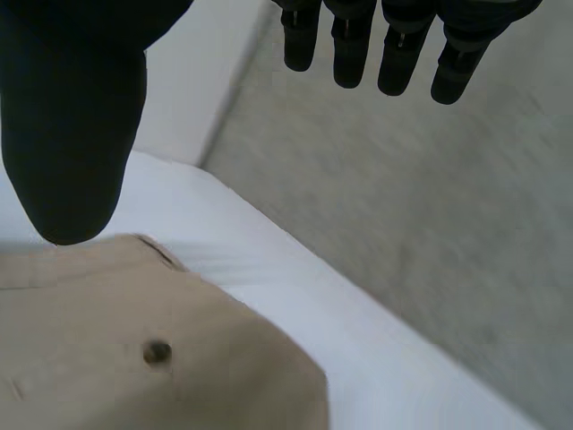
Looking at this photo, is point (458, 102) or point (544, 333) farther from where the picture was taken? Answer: Point (458, 102).
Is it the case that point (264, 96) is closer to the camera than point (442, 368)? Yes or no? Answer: No.
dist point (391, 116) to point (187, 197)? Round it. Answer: About 43 cm.
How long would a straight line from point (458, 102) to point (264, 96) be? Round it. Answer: About 45 cm.
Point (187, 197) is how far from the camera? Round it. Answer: About 70 cm.
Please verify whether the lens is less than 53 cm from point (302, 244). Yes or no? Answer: No.
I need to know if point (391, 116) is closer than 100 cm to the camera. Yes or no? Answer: Yes.
